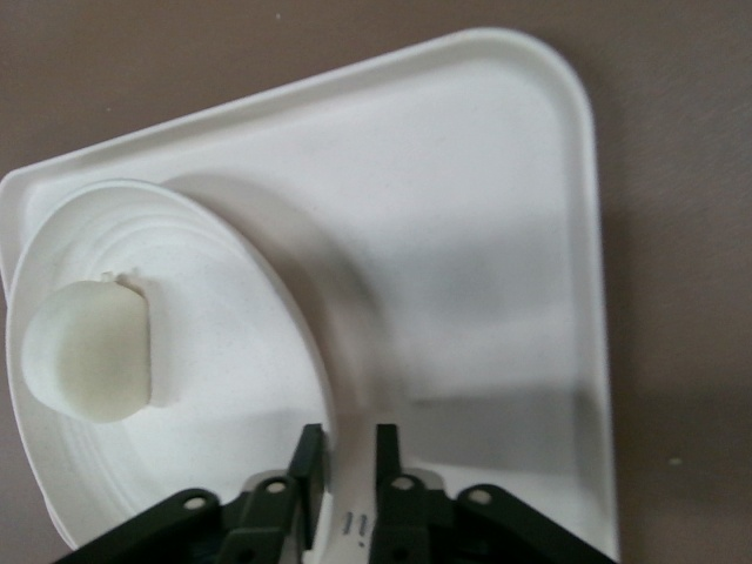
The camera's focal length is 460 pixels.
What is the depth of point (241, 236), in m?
0.17
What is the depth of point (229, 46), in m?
0.18
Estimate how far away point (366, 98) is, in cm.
15.7
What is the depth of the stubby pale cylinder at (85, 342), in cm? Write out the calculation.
Physical size ≈ 6.0 cm
Endpoints: (83, 280), (88, 420)
Apparent size = √((88 − 83)² + (420 − 280)²) = 140 px
Depth = focal length × physical size / apparent size = 460 × 6.0 / 140 = 19.7 cm
